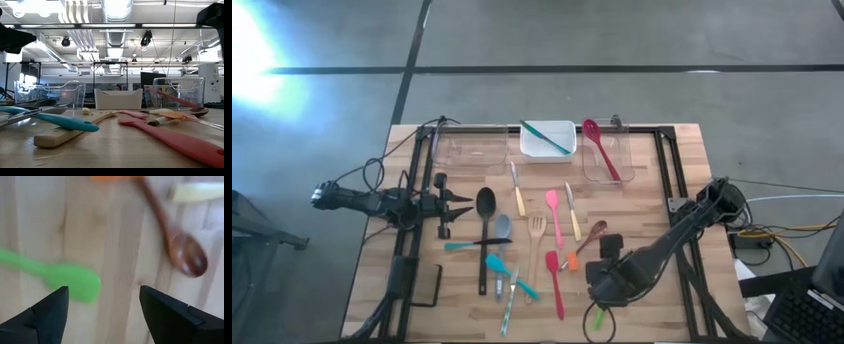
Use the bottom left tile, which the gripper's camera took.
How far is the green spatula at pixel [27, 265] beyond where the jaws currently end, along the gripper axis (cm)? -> 6.6 cm.
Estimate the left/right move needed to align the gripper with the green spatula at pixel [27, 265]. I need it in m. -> Left: 0.078 m.
